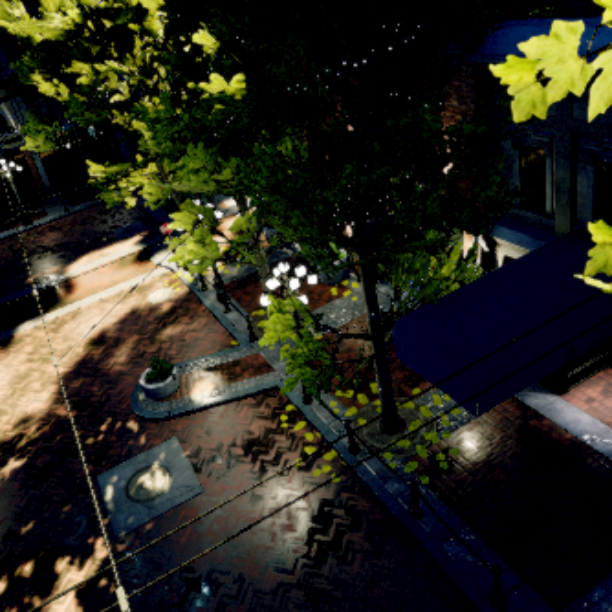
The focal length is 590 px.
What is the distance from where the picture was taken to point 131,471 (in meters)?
14.0

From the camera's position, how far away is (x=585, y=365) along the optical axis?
13682 millimetres

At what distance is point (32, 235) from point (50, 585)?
2160cm

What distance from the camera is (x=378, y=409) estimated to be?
558 inches

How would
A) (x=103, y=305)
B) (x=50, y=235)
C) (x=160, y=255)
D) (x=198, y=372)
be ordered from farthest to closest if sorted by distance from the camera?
(x=50, y=235) > (x=160, y=255) > (x=103, y=305) > (x=198, y=372)

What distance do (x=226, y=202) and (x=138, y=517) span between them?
58.0 ft

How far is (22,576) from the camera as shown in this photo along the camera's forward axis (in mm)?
12077

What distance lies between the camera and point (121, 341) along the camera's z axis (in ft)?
61.9

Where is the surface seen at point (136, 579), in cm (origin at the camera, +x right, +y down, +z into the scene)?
(-332, 523, 1163)

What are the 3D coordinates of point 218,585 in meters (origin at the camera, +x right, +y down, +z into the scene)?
(-1.67, 5.10, 11.28)

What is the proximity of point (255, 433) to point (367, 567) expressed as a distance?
429 centimetres

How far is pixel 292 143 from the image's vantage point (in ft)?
38.6

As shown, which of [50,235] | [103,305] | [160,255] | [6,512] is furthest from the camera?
[50,235]

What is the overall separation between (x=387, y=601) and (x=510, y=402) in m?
5.29

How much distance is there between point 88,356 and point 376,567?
37.5 feet

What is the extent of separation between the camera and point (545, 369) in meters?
9.81

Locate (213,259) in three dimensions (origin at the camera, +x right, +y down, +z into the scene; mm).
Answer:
(-2568, -1320, 15765)

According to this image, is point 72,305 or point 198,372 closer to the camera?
point 198,372

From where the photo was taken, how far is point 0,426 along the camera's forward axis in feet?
53.4

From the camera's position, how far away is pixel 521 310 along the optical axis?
9620 millimetres

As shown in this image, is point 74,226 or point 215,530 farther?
point 74,226

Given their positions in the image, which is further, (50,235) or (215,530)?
(50,235)

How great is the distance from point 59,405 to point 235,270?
25.4 feet
